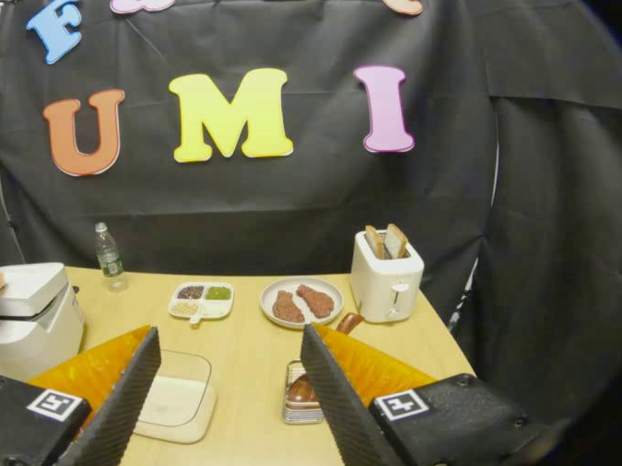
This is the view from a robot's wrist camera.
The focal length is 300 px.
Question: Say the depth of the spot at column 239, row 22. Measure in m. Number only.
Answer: 0.702

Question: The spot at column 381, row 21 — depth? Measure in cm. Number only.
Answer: 74.6

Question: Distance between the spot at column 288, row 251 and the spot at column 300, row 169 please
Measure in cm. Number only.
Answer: 29.3

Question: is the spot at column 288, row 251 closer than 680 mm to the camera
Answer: Nope

